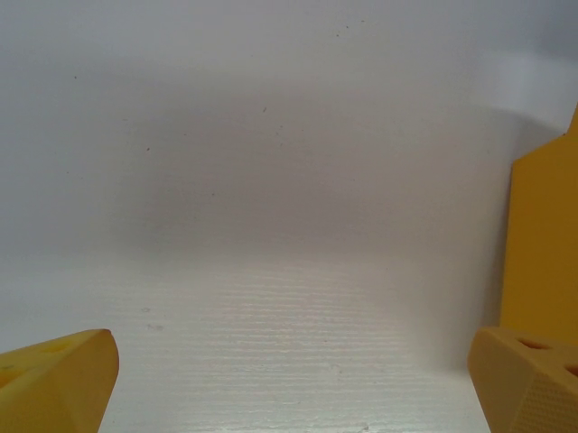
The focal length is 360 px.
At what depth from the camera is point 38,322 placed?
6.19 inches

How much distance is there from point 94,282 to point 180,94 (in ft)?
0.33

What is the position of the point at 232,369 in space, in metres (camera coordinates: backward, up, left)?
(-0.170, -0.074, 0.026)

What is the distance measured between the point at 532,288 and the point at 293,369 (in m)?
0.12

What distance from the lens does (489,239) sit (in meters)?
0.21

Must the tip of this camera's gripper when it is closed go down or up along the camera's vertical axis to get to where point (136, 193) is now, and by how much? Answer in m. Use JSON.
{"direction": "up", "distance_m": 0.046}

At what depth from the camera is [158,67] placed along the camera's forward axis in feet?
0.59

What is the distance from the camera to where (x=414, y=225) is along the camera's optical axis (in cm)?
19.9

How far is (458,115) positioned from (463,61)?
0.117 feet

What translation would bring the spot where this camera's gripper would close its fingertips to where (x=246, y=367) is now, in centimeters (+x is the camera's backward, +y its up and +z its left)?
(-7.8, -3.9, 2.1)

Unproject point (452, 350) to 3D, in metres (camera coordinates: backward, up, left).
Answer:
(-0.194, -0.074, -0.092)

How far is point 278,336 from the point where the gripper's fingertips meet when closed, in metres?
0.09

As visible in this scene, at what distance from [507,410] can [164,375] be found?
0.458 ft

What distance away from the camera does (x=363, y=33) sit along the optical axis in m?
0.21

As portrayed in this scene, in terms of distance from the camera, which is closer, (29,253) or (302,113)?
(29,253)

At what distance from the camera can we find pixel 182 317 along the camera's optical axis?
0.17 m

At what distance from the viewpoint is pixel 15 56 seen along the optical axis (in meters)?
0.17

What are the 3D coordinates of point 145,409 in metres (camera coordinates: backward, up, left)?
(-0.160, -0.088, 0.064)

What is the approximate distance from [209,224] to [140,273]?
40 mm

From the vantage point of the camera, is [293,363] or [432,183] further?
[432,183]

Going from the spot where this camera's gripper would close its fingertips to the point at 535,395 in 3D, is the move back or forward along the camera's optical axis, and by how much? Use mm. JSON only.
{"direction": "back", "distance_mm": 23}

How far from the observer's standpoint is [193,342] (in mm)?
169

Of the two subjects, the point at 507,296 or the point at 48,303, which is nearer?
the point at 48,303

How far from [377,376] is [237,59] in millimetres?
183

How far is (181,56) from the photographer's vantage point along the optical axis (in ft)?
0.60
